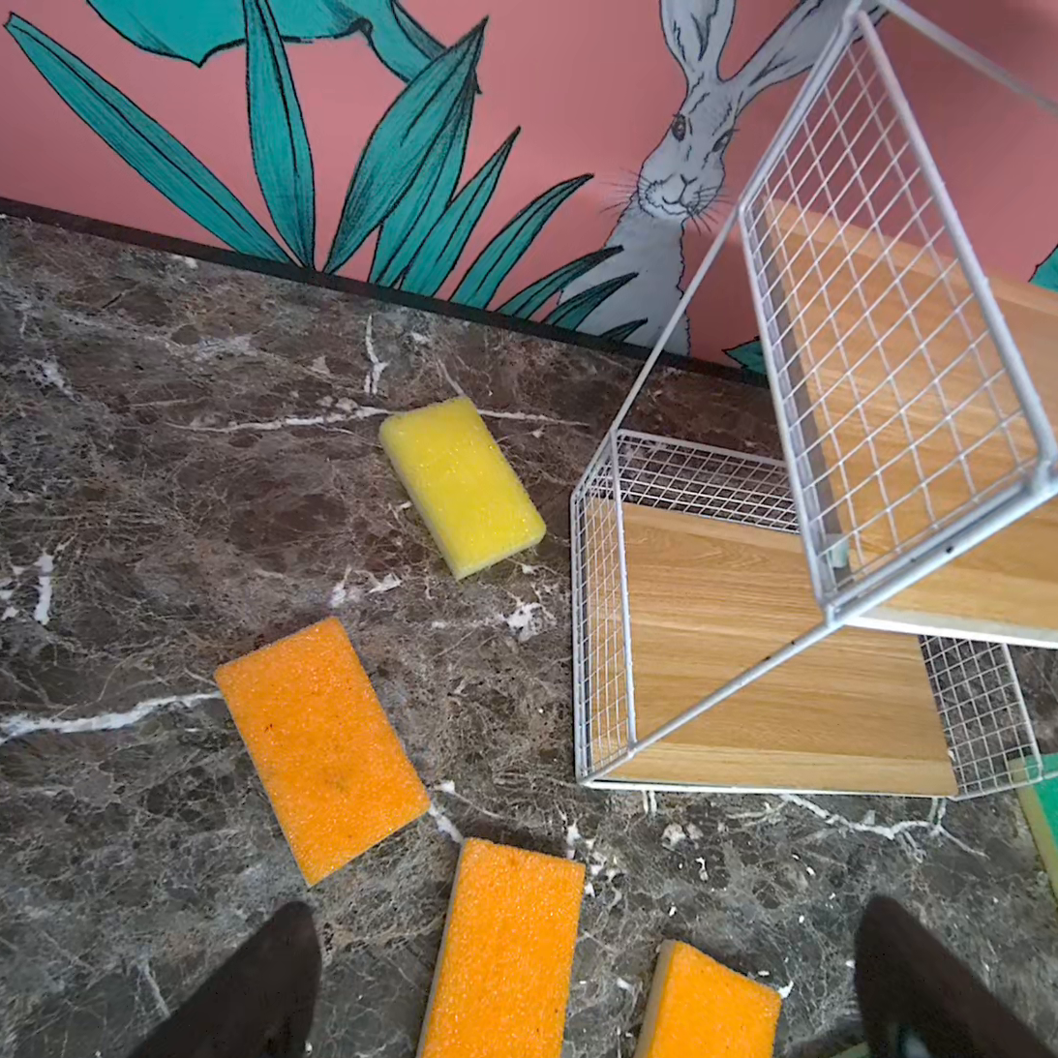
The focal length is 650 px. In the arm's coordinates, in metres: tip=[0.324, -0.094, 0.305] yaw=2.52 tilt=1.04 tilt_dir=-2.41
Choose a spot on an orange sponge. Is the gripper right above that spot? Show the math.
Orange sponge: pixel (346, 792)
Spot straight below the gripper: (383, 961)
Gap right in the image ≈ -0.032 m
Gap up in the image ≈ 0.072 m
Image right, in the arm's axes = (cos(yaw), sin(yaw)) = (cos(2.52), sin(2.52)) = (-0.813, 0.582)
Image up, in the arm's axes = (-sin(yaw), cos(yaw)) = (-0.582, -0.813)
Move = gap right × image right + gap up × image up = -0.032 × (-0.813, 0.582) + 0.072 × (-0.582, -0.813) = (-0.016, -0.077) m
Target = tip + move = (0.324, -0.094) + (-0.016, -0.077) = (0.308, -0.171) m
Distance to move = √((-0.016)² + (-0.077)²) = 0.079 m
Lined up (within 0.02 m)? 0.079 ≥ 0.02, so no
